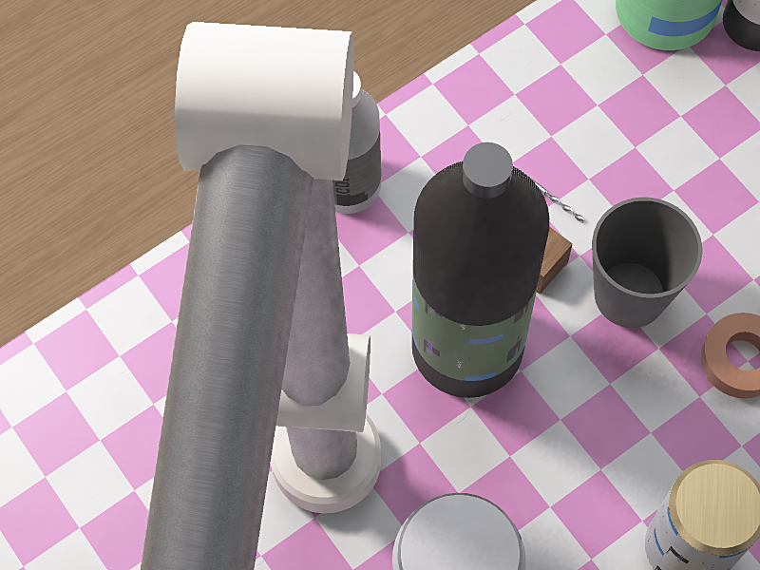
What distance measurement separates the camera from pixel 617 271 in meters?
1.250

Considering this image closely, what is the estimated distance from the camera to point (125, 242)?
2.101m

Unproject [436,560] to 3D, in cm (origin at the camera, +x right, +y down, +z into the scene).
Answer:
(3.7, 18.0, 102.5)

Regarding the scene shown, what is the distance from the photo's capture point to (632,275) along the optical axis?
4.096 feet

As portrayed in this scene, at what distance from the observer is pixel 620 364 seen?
1.225 m

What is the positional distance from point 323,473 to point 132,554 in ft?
0.525

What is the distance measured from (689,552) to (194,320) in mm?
525

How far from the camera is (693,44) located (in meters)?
1.325

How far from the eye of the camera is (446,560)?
1025 millimetres

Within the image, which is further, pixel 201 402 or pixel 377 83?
pixel 377 83

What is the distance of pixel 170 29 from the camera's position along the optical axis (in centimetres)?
222.7

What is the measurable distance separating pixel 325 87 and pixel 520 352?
0.569m

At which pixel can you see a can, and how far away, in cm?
(705, 519), 105.3 cm

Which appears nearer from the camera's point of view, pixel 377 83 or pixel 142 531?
pixel 142 531

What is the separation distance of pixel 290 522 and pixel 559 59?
45.4cm

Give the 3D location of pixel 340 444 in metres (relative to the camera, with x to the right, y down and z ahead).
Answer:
(-0.027, 0.110, 1.091)

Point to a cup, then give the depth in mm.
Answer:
(642, 259), 1245 mm

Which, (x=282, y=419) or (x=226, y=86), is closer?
(x=226, y=86)

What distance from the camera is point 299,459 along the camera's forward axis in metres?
1.131
